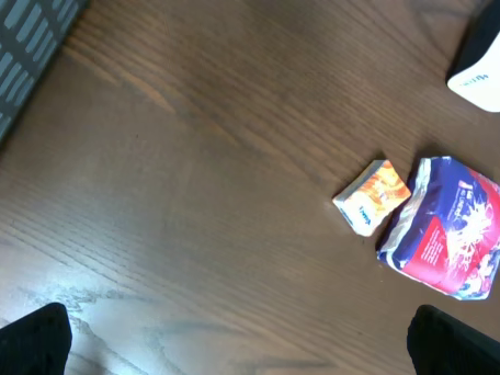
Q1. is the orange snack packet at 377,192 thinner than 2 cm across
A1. No.

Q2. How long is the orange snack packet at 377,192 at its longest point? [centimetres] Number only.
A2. 7.3

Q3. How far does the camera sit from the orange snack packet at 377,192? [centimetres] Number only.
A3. 38.3

